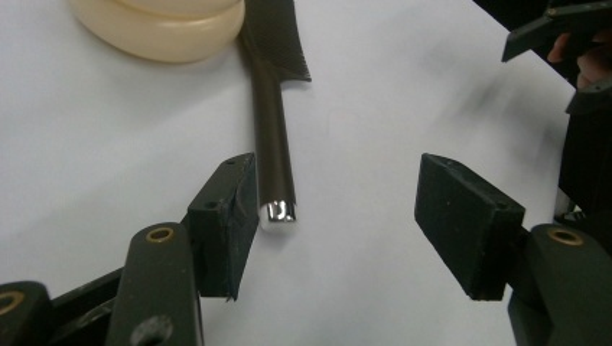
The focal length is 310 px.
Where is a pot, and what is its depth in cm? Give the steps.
Pixel: (158, 28)
Edges: (91, 31), (238, 31)
Apparent size = 238 − 91 = 147 px
True size ≈ 8.1 cm
Distance from the camera = focal length × true size / apparent size = 310 × 8.1 / 147 = 17.1 cm
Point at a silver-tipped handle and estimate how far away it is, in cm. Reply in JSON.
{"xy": [277, 144], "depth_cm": 17.5}
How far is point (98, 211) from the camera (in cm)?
14.1
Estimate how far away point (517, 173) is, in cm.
28.7
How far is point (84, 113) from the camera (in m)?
0.159
